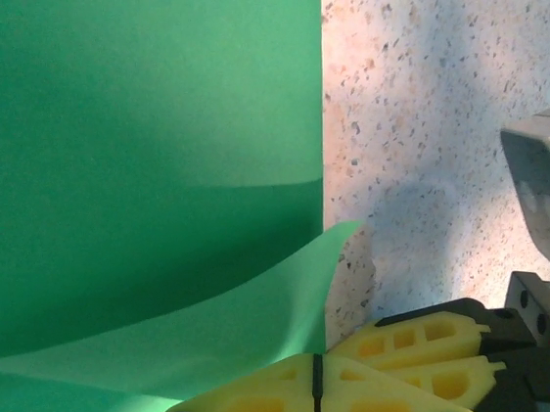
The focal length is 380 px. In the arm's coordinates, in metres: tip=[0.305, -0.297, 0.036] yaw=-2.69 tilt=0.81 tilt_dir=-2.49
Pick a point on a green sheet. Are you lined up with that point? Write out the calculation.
Green sheet: at (157, 147)
Spot straight below the gripper: (262, 337)
Gap right in the picture ≈ -0.021 m
Gap up in the picture ≈ 0.055 m
Picture right, in the arm's axes = (cos(yaw), sin(yaw)) = (cos(-2.69), sin(-2.69)) = (-0.900, -0.436)
Picture up, in the arm's axes = (-sin(yaw), cos(yaw)) = (0.436, -0.900)
Move = gap right × picture right + gap up × picture up = -0.021 × (-0.900, -0.436) + 0.055 × (0.436, -0.900) = (0.043, -0.040) m
Goal = tip + move = (0.305, -0.297) + (0.043, -0.040) = (0.348, -0.337) m
Distance to move = √(0.043² + (-0.040)²) = 0.059 m
Lined up (within 0.02 m)? 0.059 ≥ 0.02, so no
